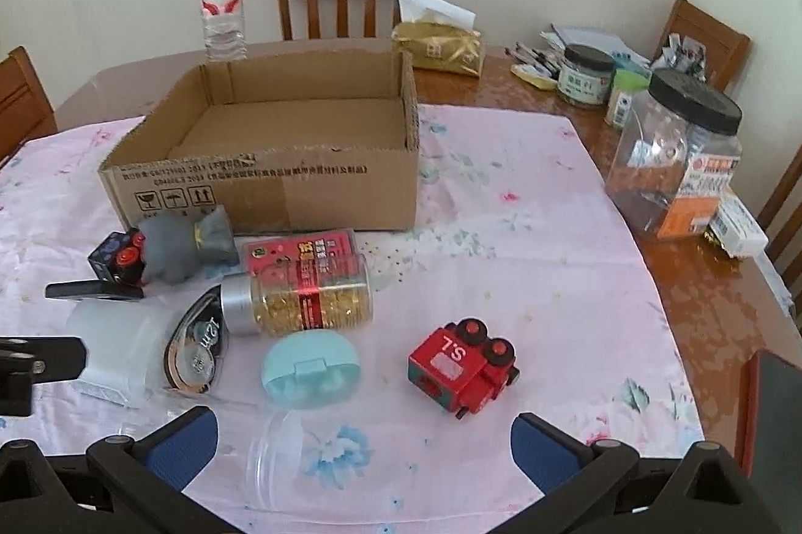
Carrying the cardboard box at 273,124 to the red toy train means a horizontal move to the right in the frame.
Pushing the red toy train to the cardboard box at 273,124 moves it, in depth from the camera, farther
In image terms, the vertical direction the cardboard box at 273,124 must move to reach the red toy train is down.
